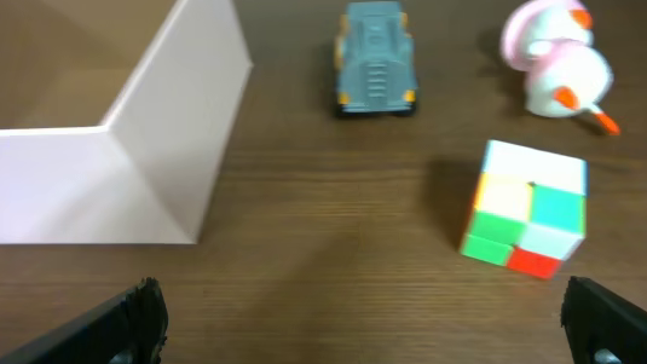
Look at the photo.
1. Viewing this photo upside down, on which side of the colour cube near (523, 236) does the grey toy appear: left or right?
Right.
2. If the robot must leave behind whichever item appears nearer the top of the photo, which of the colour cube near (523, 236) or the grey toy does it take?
The colour cube.
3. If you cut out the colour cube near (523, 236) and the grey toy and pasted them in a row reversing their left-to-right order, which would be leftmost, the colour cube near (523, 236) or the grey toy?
The colour cube.
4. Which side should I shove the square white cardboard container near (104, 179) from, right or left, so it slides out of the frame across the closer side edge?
Right.
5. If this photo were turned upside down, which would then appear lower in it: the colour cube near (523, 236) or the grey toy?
The grey toy.
